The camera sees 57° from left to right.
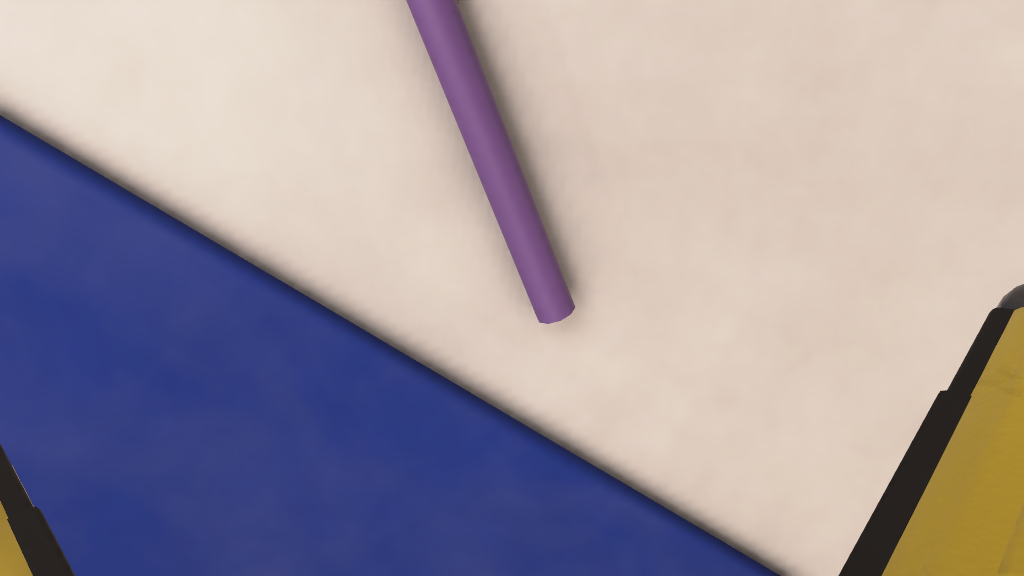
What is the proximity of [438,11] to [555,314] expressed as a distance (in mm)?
90

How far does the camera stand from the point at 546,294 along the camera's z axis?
0.269 m

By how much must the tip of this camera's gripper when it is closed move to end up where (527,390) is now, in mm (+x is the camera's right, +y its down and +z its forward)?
(7, 11, 180)

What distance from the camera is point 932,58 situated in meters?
0.257

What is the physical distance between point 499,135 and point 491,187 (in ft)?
0.047

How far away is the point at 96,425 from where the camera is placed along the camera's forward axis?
0.285m

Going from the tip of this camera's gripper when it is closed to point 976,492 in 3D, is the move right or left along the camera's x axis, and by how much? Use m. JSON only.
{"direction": "right", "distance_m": 0.039}

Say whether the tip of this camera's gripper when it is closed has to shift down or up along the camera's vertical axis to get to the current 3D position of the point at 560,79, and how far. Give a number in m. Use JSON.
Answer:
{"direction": "up", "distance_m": 0.077}

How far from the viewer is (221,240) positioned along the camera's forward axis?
0.269 meters

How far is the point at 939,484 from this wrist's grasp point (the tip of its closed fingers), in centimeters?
5.3

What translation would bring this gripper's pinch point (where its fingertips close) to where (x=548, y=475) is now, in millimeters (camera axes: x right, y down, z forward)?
(13, 39, 185)

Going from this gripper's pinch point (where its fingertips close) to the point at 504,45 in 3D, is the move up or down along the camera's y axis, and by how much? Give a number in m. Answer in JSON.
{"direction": "up", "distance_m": 0.084}

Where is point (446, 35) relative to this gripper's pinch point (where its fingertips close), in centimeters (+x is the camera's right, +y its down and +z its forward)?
(-1.5, -8.3, 11.9)

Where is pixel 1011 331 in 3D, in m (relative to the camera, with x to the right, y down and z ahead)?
(0.051, 0.004, 0.098)

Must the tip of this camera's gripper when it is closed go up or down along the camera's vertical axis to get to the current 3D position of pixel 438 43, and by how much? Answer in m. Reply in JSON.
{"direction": "up", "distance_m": 0.082}

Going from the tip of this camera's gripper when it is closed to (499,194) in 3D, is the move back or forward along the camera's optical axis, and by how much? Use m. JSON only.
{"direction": "forward", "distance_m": 0.139}

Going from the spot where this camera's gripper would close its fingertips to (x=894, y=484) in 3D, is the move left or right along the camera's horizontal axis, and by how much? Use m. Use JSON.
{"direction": "right", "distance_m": 0.035}

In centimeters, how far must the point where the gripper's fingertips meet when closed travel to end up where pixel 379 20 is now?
16.0

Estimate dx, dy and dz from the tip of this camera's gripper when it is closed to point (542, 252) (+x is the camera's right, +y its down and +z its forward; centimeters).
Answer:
(1.0, -3.1, 14.8)
